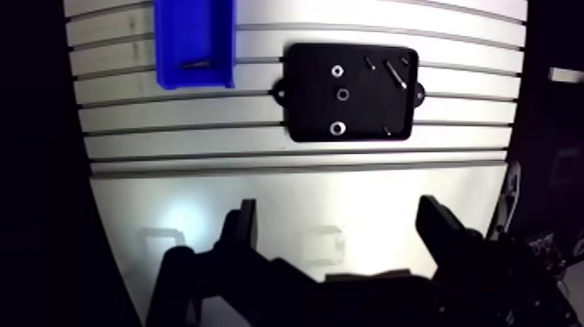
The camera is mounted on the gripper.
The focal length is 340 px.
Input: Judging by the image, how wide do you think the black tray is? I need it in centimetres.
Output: 15.2 cm.
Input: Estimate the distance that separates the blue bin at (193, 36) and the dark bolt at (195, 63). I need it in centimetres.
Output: 4.2 cm.
